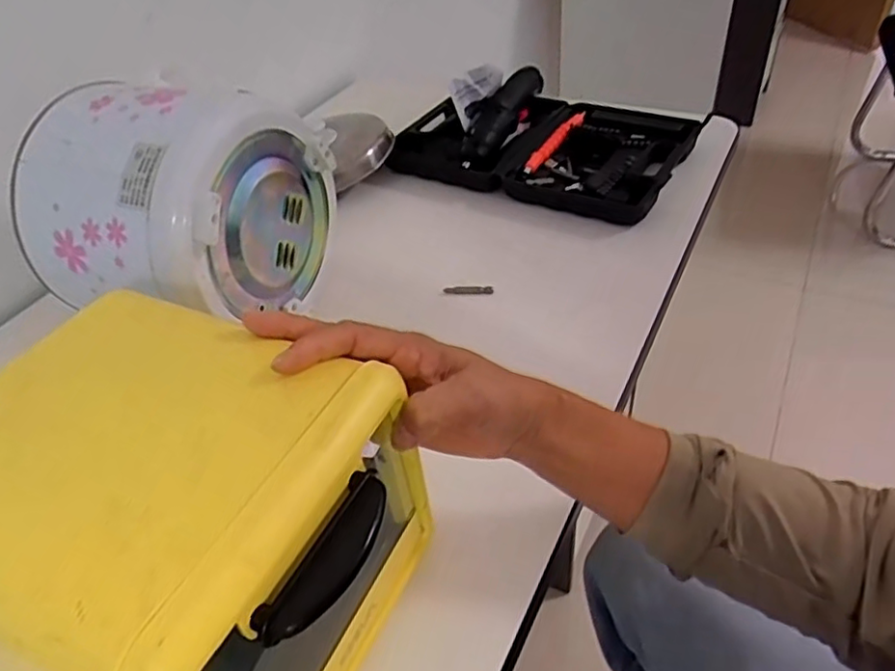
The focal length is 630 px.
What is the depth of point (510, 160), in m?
0.737
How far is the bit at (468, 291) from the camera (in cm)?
60.9
